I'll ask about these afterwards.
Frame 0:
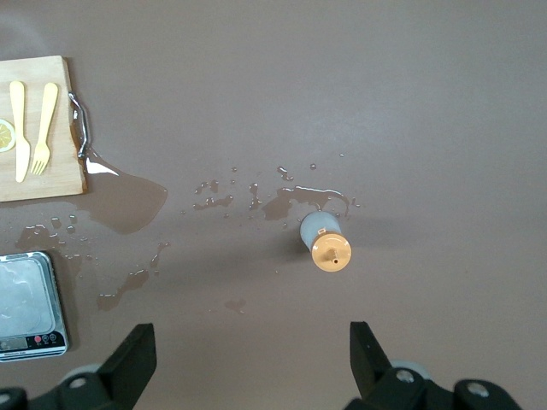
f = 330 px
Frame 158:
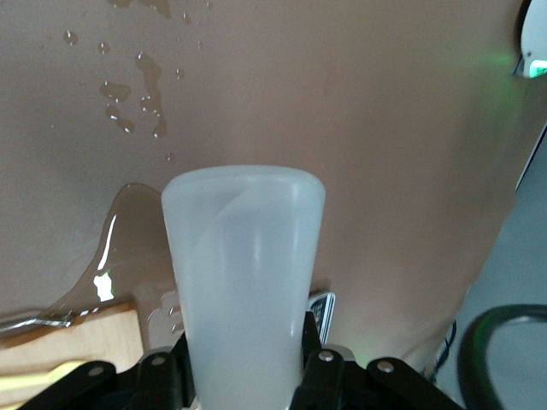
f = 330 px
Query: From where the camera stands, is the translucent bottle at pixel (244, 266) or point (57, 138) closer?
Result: The translucent bottle at pixel (244, 266)
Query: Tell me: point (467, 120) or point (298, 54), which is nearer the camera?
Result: Point (298, 54)
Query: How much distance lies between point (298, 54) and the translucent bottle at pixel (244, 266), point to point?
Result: About 28.8 centimeters
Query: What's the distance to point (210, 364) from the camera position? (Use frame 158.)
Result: About 12.6 centimeters
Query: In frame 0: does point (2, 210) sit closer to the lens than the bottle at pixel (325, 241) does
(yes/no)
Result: No
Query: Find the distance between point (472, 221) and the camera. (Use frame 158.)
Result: About 71.3 centimeters
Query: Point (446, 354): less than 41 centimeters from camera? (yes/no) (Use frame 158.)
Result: No
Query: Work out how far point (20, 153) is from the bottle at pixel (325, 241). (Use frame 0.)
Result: About 55.1 centimeters
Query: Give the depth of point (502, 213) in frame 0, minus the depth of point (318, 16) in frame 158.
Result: 25.4 centimeters
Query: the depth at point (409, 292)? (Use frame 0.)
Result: About 61.2 centimeters
